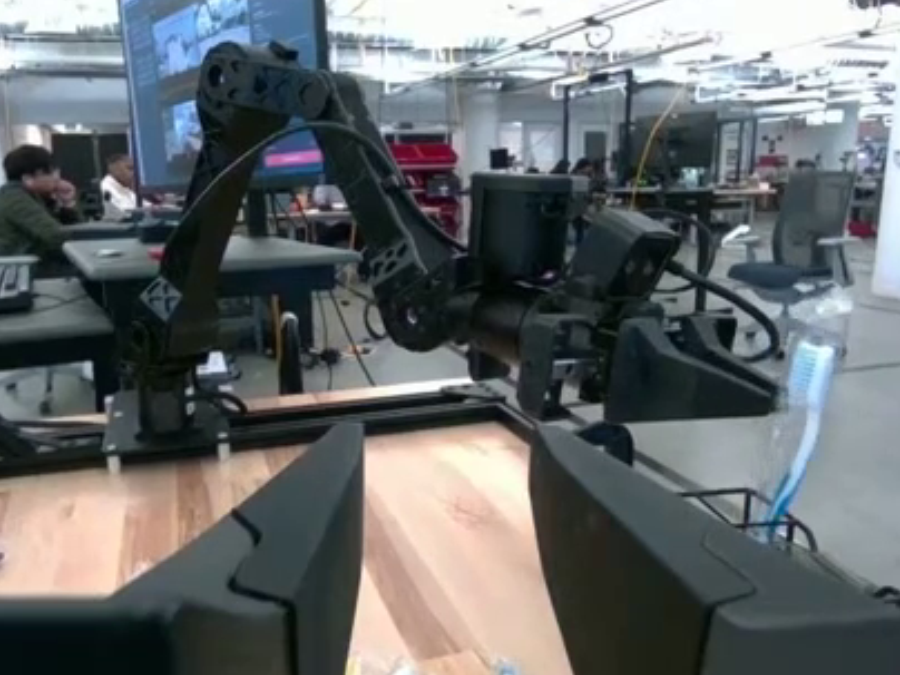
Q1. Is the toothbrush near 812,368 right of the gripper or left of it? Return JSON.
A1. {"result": "right"}

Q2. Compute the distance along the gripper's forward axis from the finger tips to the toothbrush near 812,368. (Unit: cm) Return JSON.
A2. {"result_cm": 22.4}

